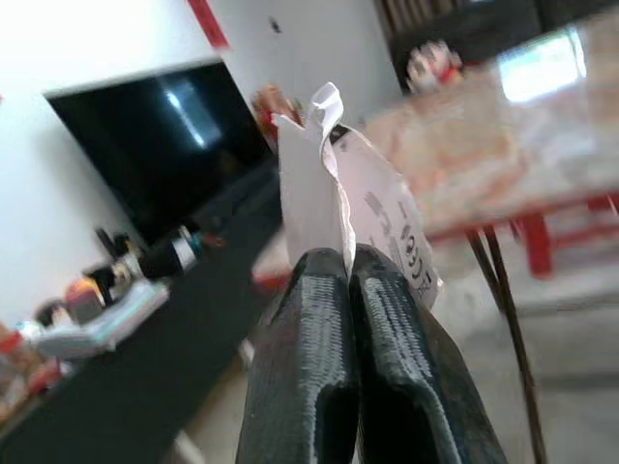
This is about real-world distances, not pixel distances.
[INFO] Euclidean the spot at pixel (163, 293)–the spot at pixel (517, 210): 94.0 cm
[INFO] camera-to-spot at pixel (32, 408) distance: 82.7 cm
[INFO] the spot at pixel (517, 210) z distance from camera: 37.5 cm
